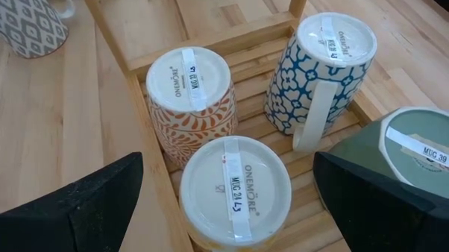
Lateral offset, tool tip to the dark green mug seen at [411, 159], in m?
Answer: Right by 0.125 meters.
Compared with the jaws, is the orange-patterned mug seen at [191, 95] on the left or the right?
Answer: Left.
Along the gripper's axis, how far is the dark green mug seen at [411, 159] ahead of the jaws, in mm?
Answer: 45 millimeters.
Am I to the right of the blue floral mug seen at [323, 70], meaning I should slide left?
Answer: No.
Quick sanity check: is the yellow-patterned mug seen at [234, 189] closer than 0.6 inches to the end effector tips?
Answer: No.
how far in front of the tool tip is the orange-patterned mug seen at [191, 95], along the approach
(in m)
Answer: 0.074 meters.
